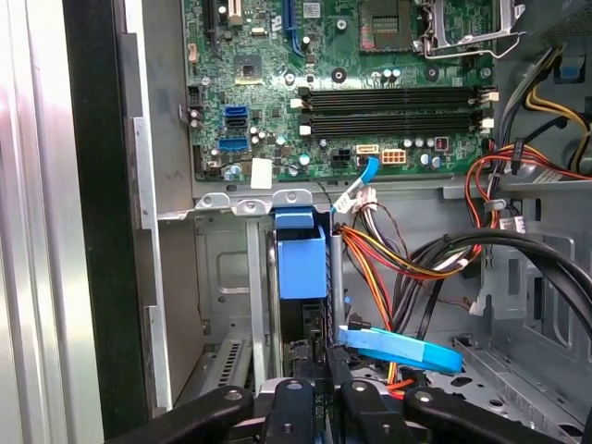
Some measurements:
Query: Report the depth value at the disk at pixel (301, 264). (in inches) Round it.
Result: Looks like 6 inches.
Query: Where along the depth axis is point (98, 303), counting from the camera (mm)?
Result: The camera is 145 millimetres from point (98, 303).
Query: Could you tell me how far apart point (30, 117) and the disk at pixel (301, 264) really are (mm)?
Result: It comes to 292 millimetres.
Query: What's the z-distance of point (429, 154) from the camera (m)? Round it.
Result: 0.30 metres or so.
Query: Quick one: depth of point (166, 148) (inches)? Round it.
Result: It's 9 inches away.
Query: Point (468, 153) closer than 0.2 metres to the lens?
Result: No
